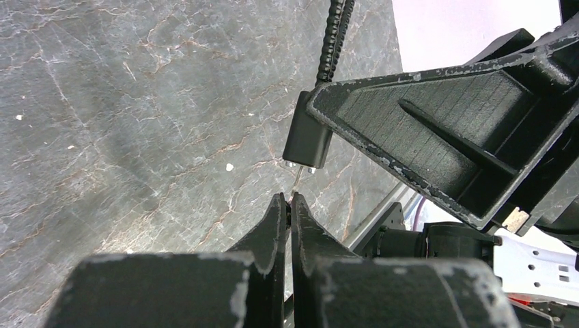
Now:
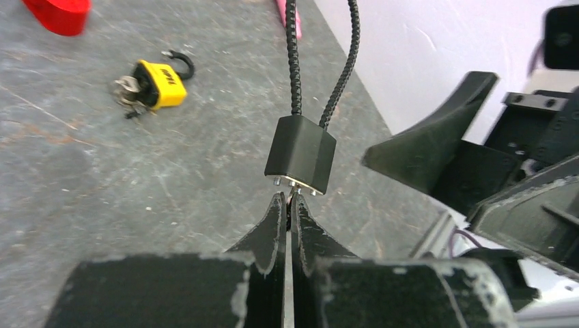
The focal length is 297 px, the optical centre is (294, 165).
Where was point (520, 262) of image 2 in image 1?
[495, 248]
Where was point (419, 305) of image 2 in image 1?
on the gripper
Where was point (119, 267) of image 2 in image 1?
on the gripper
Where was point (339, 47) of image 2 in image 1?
out of view
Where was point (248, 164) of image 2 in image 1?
[212, 65]
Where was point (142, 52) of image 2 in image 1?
out of view
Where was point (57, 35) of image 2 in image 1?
out of view
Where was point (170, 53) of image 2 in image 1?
out of view
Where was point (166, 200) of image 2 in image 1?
[60, 106]
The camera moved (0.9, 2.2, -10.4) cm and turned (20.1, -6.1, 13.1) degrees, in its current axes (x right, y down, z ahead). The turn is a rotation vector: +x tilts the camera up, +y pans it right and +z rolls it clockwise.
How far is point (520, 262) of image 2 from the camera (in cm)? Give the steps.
In image 1: (495, 248)
Lens distortion: small
With the camera's turn undone = (495, 248) rotated by (-20.1, 6.1, -13.1) degrees = (614, 323)
Shift in x = 614 - 520 = 94 px
Pixels from centre = 614 - 294 = 320 px
Depth = (focal length * move right - pixels from centre * move ahead) / shift = (297 * 0.9 - 320 * (-10.4)) / 94 = (267.3 - (-3328)) / 94 = 3595.3 / 94 = 38.2 cm
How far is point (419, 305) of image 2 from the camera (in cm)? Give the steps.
In image 1: it moves with the camera, so can't triangulate
Depth by eye ≈ 3.0 cm
